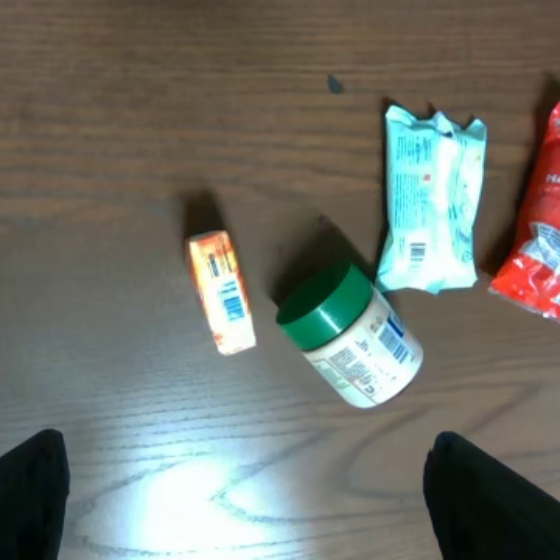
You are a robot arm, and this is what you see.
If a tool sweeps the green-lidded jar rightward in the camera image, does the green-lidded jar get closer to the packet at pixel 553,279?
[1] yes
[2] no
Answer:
[1] yes
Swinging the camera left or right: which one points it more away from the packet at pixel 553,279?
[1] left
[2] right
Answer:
[1] left
